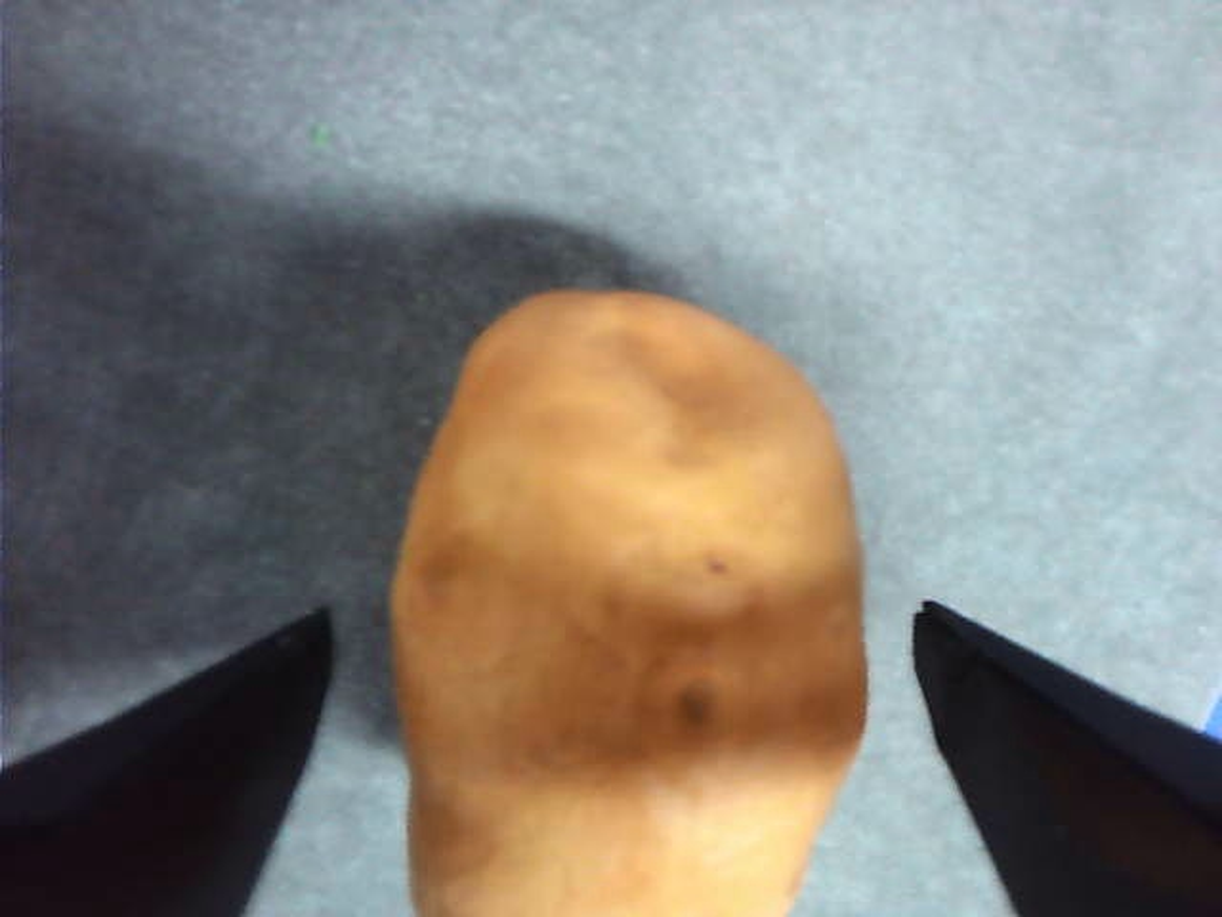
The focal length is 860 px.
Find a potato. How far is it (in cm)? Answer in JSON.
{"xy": [631, 612], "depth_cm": 9.2}
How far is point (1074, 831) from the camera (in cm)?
9.5
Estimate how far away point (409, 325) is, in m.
0.13
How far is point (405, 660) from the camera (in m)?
0.10
